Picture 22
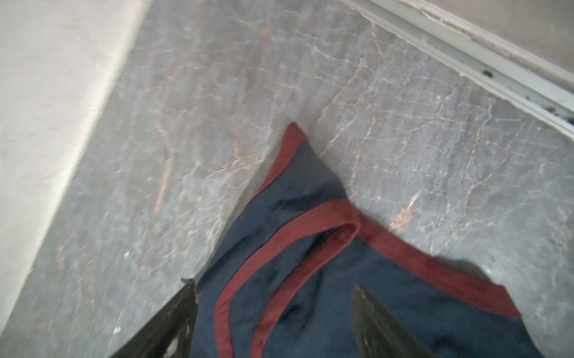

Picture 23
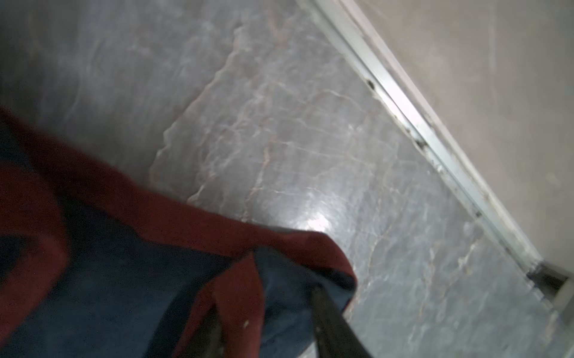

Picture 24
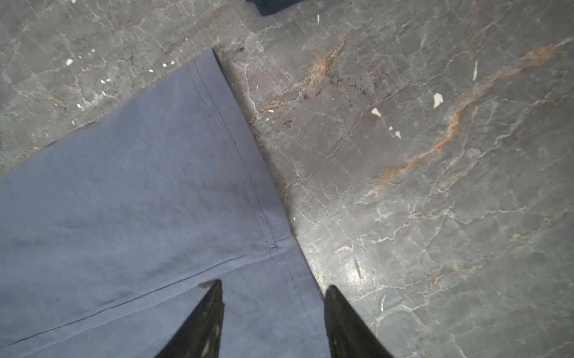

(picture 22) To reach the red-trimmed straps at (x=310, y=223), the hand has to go right.
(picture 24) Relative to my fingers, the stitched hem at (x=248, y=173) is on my left.
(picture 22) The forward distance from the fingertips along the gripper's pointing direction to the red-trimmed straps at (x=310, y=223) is 72 millimetres.
